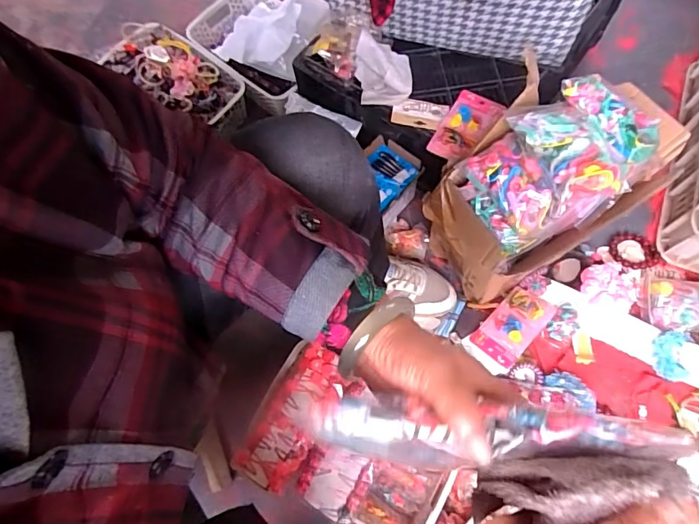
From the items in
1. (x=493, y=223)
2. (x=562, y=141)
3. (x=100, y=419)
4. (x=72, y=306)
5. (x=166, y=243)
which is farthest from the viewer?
(x=493, y=223)

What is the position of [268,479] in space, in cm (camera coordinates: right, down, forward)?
(-11.2, 30.1, 63.7)

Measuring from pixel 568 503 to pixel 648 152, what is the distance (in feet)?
1.677

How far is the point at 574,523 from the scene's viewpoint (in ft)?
0.766

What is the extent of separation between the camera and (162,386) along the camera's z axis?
0.309m

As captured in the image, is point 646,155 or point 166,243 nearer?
point 166,243

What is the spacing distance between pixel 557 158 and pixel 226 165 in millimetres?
418

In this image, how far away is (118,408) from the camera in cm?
26.4

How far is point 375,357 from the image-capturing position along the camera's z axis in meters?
0.315

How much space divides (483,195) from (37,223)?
1.770ft

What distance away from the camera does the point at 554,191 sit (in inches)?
22.70

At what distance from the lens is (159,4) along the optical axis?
1226 millimetres

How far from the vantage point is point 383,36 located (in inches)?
32.59

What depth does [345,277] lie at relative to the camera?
330 millimetres

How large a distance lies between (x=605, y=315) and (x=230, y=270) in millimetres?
689

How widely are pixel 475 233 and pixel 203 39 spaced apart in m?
0.790

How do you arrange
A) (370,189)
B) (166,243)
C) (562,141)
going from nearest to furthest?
(166,243) → (370,189) → (562,141)

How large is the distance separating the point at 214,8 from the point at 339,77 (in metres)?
0.474

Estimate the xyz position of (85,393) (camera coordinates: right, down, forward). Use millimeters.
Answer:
(-137, 69, 240)

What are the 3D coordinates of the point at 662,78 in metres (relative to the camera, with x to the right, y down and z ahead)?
(0.682, -0.401, 1.003)

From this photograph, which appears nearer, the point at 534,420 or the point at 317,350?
the point at 534,420

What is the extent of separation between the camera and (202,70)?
952 millimetres

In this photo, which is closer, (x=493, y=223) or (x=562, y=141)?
(x=562, y=141)
